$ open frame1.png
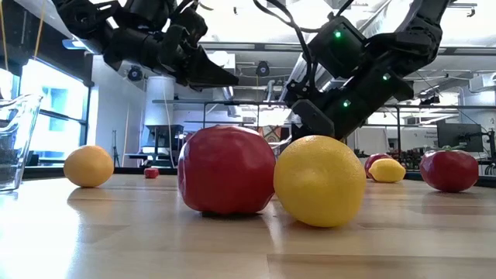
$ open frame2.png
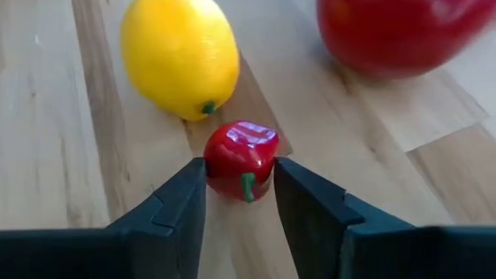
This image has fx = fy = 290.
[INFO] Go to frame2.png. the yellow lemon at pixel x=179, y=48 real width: 5.9cm
